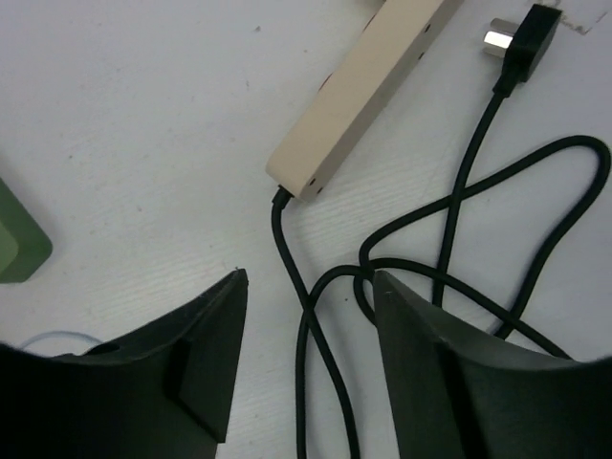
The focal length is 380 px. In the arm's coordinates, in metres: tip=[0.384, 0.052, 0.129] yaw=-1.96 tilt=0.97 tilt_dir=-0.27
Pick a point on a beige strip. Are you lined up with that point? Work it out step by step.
Beige strip: pixel (359, 86)
Spot straight below the gripper: (336, 276)
Error right in the picture ≈ 0.017 m
Error up in the picture ≈ 0.111 m
Picture right, in the arm's axes = (cos(yaw), sin(yaw)) = (cos(-1.96), sin(-1.96)) = (-0.379, -0.925)
Picture up, in the arm's axes = (-sin(yaw), cos(yaw)) = (0.925, -0.379)
Move = error right × picture right + error up × picture up = 0.017 × (-0.379, -0.925) + 0.111 × (0.925, -0.379) = (0.096, -0.058) m
Target = tip + move = (0.384, 0.052) + (0.096, -0.058) = (0.480, -0.006) m
Length of the move = √(0.096² + (-0.058)²) = 0.112 m
Lined up (within 0.02 m)? 0.112 ≥ 0.02, so no
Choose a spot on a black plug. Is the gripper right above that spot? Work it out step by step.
Black plug: pixel (521, 38)
Spot straight below the gripper: (336, 276)
Error right in the picture ≈ 0.113 m
Error up in the picture ≈ 0.140 m
Picture right, in the arm's axes = (cos(yaw), sin(yaw)) = (cos(-1.96), sin(-1.96)) = (-0.379, -0.925)
Picture up, in the arm's axes = (-sin(yaw), cos(yaw)) = (0.925, -0.379)
Move = error right × picture right + error up × picture up = 0.113 × (-0.379, -0.925) + 0.140 × (0.925, -0.379) = (0.087, -0.158) m
Target = tip + move = (0.384, 0.052) + (0.087, -0.158) = (0.471, -0.106) m
Length of the move = √(0.087² + (-0.158)²) = 0.180 m
Lined up (within 0.02 m)? 0.180 ≥ 0.02, so no
